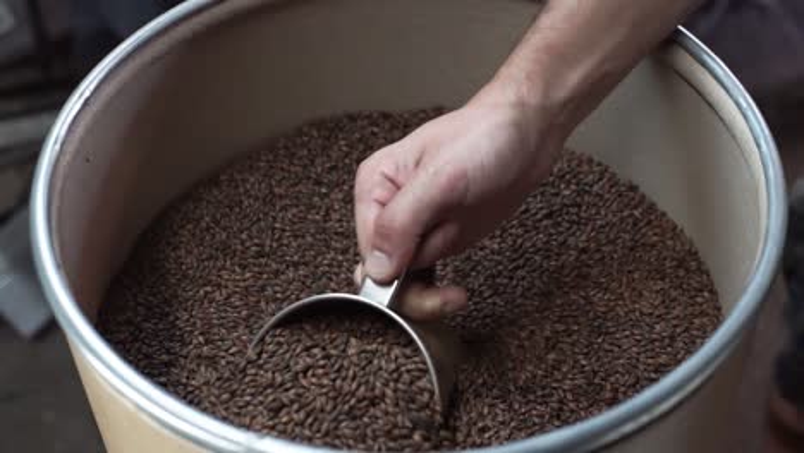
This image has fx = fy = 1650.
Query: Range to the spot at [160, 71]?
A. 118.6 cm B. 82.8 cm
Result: A. 118.6 cm
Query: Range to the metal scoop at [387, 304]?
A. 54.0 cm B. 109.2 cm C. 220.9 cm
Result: B. 109.2 cm
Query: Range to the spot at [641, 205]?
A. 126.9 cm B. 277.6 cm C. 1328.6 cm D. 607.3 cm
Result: A. 126.9 cm
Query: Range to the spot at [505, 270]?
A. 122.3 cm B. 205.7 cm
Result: A. 122.3 cm
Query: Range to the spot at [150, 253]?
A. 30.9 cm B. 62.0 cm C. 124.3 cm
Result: C. 124.3 cm
